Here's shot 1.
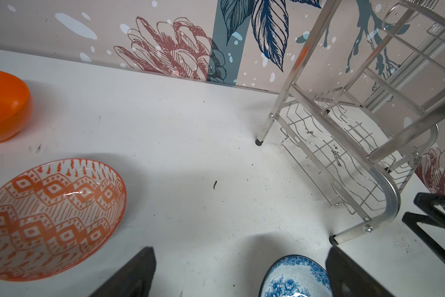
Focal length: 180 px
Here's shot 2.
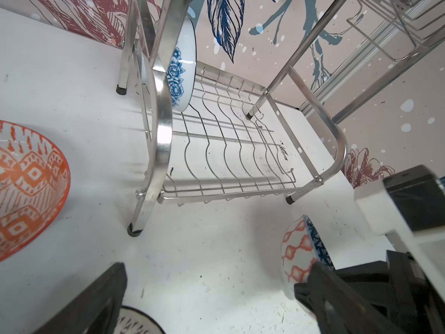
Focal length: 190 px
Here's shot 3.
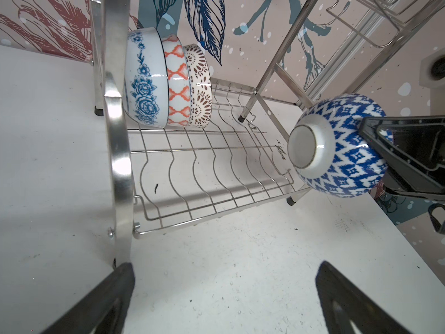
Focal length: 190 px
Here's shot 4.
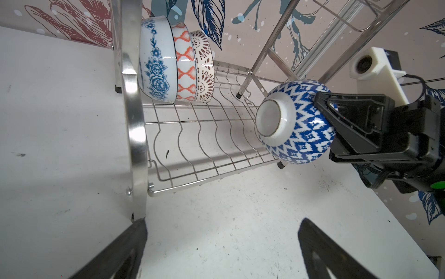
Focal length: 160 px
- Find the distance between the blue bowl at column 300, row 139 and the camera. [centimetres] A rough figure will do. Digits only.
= 19
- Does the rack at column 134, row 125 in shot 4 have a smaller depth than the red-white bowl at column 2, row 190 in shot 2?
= Yes.
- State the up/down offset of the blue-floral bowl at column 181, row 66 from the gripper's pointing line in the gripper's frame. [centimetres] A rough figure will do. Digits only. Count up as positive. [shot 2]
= +8
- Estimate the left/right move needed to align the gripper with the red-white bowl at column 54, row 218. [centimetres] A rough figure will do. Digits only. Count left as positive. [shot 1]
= +22
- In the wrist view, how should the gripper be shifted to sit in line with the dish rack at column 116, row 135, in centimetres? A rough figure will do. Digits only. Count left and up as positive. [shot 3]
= (+7, +5)
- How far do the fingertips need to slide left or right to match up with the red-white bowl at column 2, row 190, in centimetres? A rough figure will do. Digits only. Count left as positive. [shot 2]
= +19
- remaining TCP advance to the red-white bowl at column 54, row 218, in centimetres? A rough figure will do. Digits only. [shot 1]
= 10
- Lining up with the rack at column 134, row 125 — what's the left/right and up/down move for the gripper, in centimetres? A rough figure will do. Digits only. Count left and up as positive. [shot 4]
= (+6, +4)
